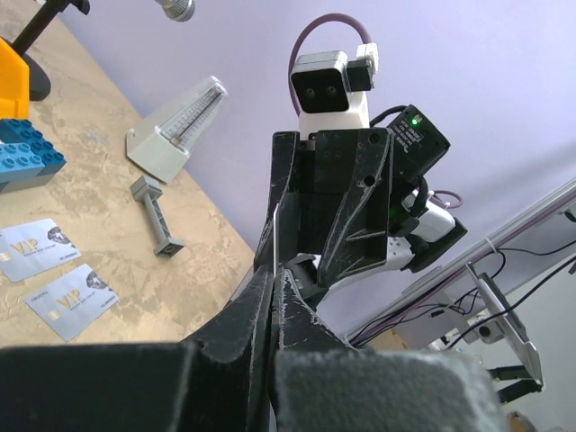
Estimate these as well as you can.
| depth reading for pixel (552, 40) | 66.0 cm |
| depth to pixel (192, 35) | 74.4 cm |
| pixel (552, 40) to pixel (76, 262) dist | 86.9 cm |
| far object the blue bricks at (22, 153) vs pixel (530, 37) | Pixel (530, 37) |
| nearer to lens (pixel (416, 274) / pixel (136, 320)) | Pixel (136, 320) |
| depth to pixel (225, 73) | 75.3 cm |
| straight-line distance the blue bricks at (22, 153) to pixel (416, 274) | 74.5 cm |
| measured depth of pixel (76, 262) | 37.3 cm |
